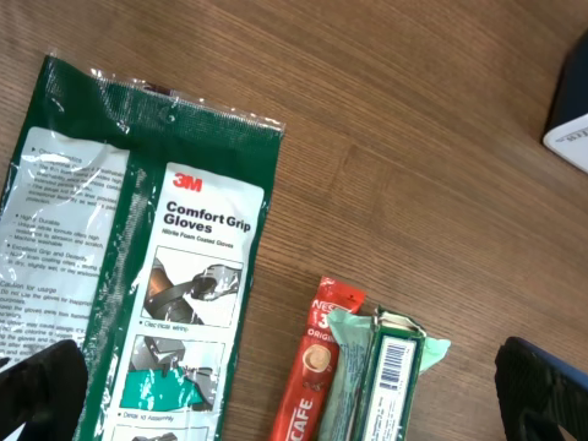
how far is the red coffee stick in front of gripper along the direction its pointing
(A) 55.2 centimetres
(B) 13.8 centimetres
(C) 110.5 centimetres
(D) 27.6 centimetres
B
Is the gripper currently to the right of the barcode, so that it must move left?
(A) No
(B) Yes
A
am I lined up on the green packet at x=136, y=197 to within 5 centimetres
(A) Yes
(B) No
B
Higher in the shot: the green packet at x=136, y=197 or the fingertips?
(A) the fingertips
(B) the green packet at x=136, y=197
B
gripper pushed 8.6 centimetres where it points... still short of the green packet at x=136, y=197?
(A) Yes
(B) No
A
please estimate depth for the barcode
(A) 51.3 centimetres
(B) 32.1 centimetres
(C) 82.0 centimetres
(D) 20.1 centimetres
D
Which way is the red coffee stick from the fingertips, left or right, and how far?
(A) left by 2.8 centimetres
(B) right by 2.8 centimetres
B
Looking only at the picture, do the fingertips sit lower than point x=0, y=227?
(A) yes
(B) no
A
